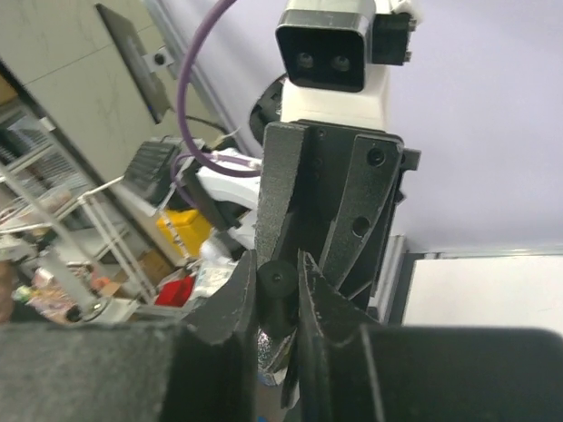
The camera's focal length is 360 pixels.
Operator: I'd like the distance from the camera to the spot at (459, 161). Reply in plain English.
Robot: Seen from the camera, the spot at (459, 161) lies at a depth of 657 mm.
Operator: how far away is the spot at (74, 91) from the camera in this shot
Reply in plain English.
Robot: The camera is separated from the spot at (74, 91) by 2402 mm.
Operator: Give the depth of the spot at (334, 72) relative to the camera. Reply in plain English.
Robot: From the viewpoint of this photo, the spot at (334, 72) is 173 mm away.
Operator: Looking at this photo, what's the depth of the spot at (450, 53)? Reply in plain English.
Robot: The estimated depth of the spot at (450, 53) from the camera is 551 mm.
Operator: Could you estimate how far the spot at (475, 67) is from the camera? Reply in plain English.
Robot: From the lens, the spot at (475, 67) is about 549 mm away.
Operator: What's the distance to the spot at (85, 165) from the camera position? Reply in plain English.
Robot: The camera is separated from the spot at (85, 165) by 2561 mm.
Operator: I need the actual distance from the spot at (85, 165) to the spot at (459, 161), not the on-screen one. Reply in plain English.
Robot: As the crow flies, the spot at (85, 165) to the spot at (459, 161) is 2595 mm.
